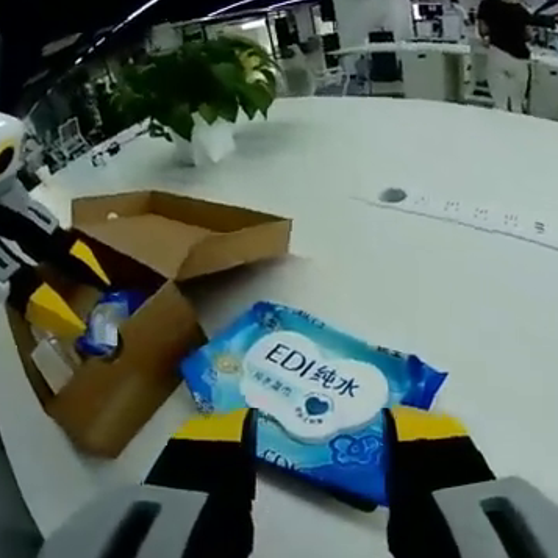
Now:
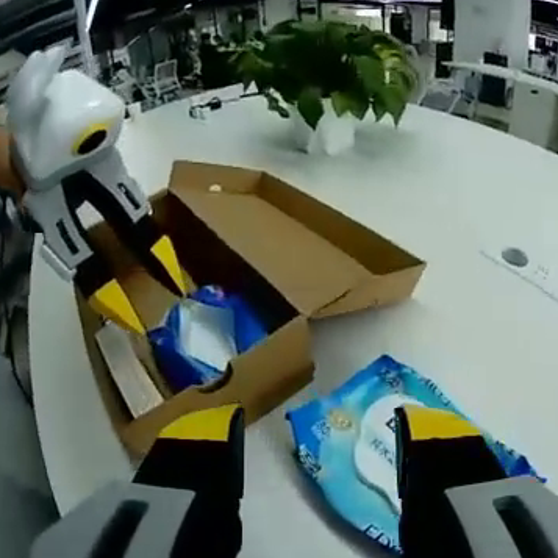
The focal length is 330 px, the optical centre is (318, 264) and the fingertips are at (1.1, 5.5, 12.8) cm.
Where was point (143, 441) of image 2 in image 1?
[76, 417]
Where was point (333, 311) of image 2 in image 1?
[194, 273]
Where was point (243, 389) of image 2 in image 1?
[139, 356]
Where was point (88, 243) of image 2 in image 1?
[14, 258]
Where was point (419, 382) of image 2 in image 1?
[293, 315]
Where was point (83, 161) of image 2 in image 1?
out of view
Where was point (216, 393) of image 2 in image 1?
[116, 361]
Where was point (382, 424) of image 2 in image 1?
[261, 359]
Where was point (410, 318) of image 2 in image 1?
[291, 270]
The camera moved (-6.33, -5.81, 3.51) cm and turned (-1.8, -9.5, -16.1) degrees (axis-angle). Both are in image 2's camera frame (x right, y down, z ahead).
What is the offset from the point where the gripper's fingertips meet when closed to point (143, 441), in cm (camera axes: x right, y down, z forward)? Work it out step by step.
In image 1: (76, 417)
Lens distortion: too large to triangulate
Depth ≈ 16.9 cm
Right of the camera ≈ -11.4 cm
Down from the camera ≈ 11.5 cm
Offset = (right, down, depth) − fingertips = (-11.4, 11.5, 16.9) − (1.1, 5.5, 12.8) = (-12.5, 6.0, 4.1) cm
Between the fingers? no
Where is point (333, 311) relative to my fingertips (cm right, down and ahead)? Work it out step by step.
In image 1: (194, 273)
Lens distortion: small
With the camera's turn undone = (194, 273) rotated by (1.8, 9.5, 16.1) degrees = (256, 237)
Parallax in x = 256 − 333 = -77 px
Pixels from centre = 256 − 318 = -62 px
Depth = (focal length × move right − pixels from centre × move ahead) ÷ parallax = (330 × (-6.33) − (-62) × 3.51) ÷ (-77) = (-2088.9 − (-217.62)) ÷ (-77) = -1871.28 ÷ (-77) = 24.3 cm
Right of the camera = (x − centre x) × depth ÷ focal length = (333 − 318) × 24.3 ÷ 330 = 1.1 cm
Down from the camera = (y − centre y) × depth ÷ focal length = (311 − 264) × 24.3 ÷ 330 = 3.5 cm
Offset = (right, down, depth) − fingertips = (1.1, 3.5, 24.3) − (1.1, 5.5, 12.8) = (0.0, -2.0, 11.5) cm
Between the fingers? no
